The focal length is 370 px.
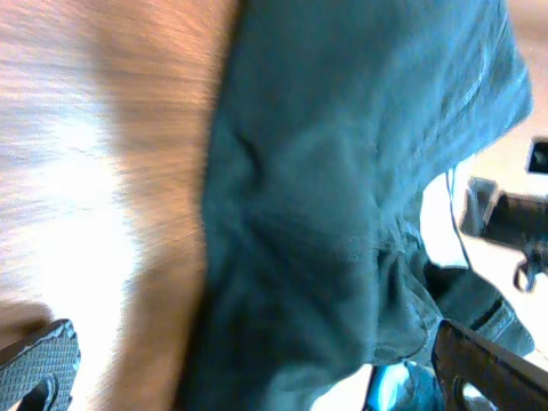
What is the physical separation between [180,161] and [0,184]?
0.179ft

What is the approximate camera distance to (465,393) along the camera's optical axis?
0.08m

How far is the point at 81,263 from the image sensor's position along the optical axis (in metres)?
0.10

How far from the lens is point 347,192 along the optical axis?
0.14 metres

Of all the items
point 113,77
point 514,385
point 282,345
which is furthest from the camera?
point 282,345

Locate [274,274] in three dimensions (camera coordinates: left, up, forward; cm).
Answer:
(0.0, -2.8, 14.8)

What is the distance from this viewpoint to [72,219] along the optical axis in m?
0.09

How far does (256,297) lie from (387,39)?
0.354 feet

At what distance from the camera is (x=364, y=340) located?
14.6cm

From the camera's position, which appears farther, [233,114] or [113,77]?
[233,114]

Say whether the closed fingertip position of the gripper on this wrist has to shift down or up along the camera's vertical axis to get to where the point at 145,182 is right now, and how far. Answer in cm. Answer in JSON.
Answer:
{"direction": "up", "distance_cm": 4.1}

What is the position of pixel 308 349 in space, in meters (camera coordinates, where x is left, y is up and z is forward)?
(-0.013, -0.056, 0.144)

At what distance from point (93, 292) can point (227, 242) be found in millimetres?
55

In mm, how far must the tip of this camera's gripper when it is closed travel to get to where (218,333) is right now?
61

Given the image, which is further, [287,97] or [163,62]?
[287,97]

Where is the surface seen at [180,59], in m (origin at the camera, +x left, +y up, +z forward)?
(0.028, 0.044, 0.111)

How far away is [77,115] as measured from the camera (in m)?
0.09

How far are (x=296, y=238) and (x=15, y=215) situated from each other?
0.09 meters

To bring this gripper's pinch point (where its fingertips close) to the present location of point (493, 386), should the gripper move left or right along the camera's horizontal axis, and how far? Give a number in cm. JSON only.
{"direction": "right", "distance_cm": 4.8}

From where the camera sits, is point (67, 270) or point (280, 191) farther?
point (280, 191)

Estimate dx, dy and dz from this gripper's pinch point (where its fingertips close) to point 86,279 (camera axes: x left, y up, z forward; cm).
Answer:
(4.7, 1.4, 0.5)

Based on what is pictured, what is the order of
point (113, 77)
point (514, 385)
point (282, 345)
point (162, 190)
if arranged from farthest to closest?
point (282, 345), point (162, 190), point (113, 77), point (514, 385)

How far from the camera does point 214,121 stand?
13.1 cm

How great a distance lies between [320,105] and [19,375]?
0.368 ft

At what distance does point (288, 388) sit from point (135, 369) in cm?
5.9

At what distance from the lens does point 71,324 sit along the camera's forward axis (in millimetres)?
91

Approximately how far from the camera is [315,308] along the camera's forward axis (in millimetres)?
146
